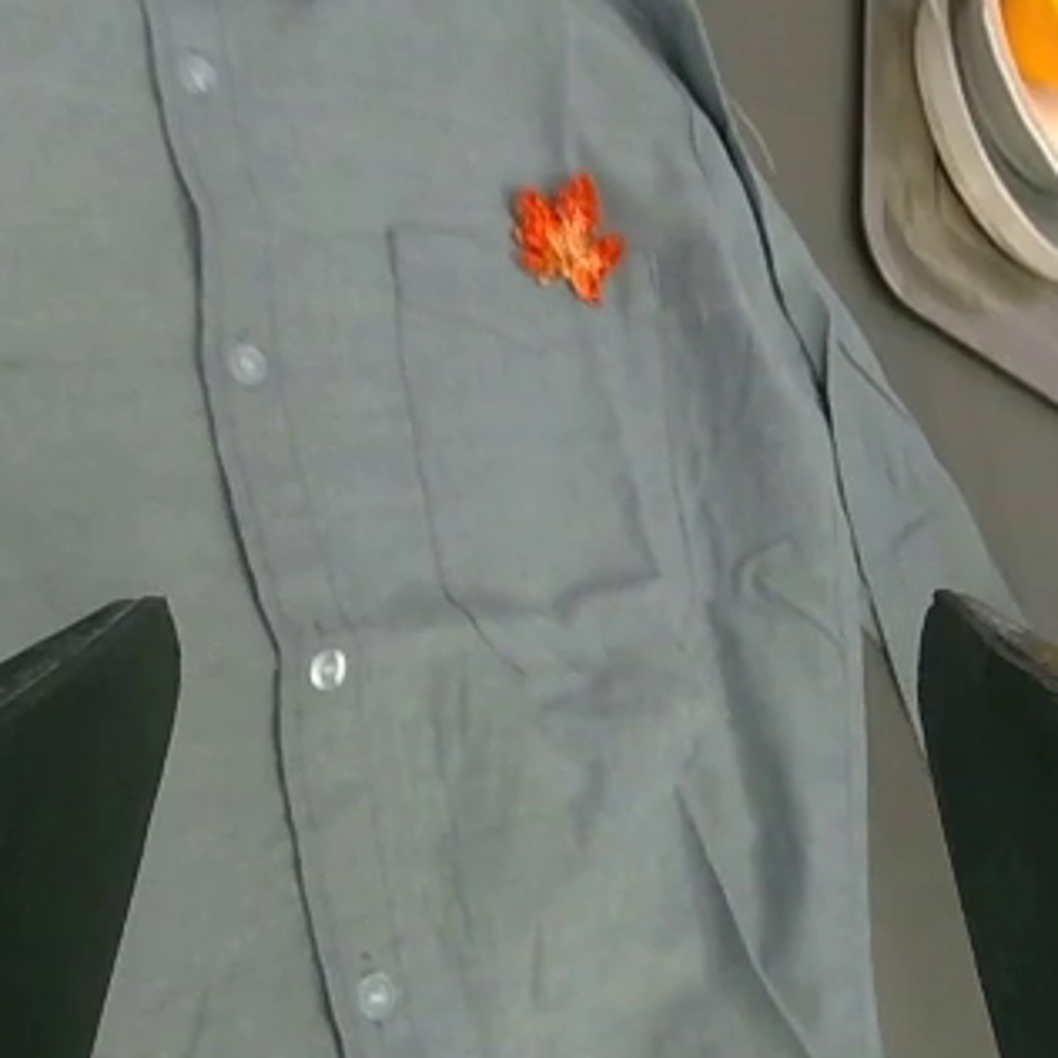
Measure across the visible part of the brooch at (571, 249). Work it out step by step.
Real span ~ 4.4 cm
Edges: (543, 192), (598, 303)
Span in pixels = sqrt((598 - 543)**2 + (303 - 192)**2) = 124 px
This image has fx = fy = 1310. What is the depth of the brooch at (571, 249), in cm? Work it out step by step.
Distance = focal length * real span / span in pixels = 1310 * 4.4 / 124 = 46.5 cm
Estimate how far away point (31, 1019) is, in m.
0.109
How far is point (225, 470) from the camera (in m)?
0.358
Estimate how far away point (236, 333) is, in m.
0.373
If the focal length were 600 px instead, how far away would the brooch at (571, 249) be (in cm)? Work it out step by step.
Distance = focal length * real span / span in pixels = 600 * 4.4 / 124 = 21.3 cm
